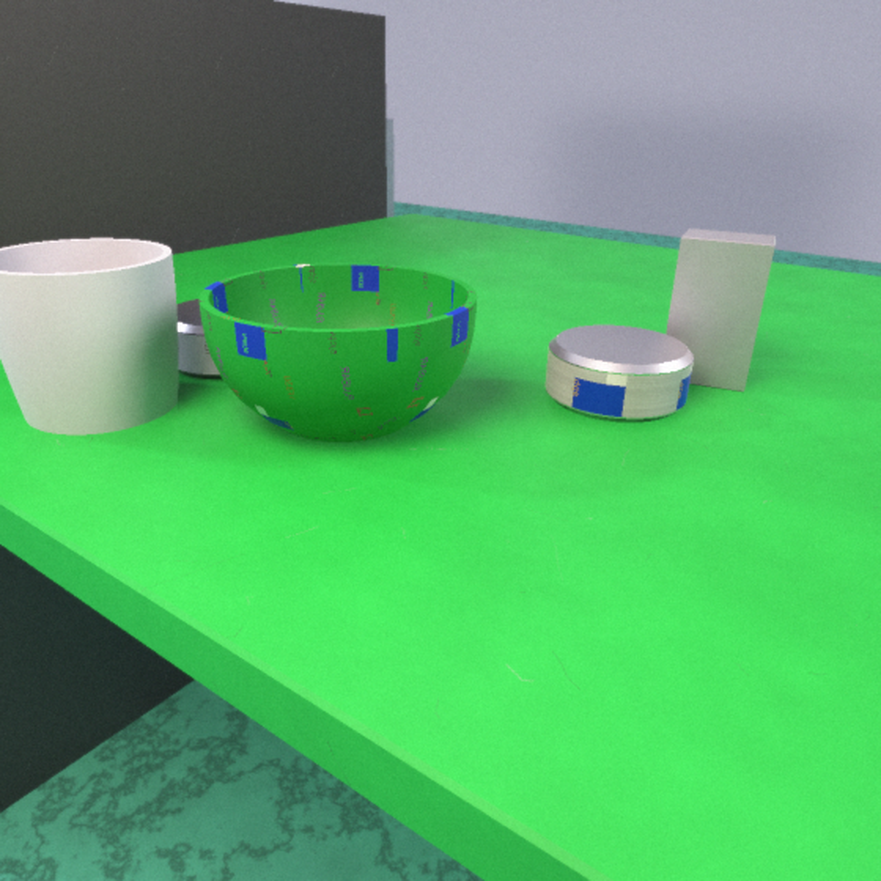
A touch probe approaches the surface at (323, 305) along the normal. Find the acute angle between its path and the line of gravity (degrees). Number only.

79

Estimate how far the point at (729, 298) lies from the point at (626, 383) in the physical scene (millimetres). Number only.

101

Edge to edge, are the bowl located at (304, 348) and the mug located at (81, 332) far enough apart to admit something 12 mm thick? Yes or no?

yes

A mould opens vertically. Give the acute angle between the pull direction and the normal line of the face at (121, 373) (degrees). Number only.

84

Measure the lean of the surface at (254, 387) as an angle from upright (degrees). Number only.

19

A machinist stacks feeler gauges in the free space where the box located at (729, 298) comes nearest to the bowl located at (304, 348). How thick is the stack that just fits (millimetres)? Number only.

137

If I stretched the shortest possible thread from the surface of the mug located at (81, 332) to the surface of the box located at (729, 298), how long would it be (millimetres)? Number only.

297

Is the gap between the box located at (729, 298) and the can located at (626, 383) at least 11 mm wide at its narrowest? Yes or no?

no

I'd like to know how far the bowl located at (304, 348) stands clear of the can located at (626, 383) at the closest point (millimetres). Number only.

54

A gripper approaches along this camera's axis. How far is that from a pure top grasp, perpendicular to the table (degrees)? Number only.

65

